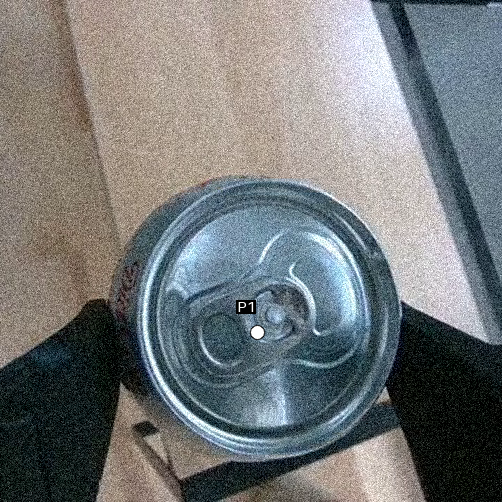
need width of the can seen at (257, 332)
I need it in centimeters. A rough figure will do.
6 centimetres

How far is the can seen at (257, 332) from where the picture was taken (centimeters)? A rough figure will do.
9 centimetres

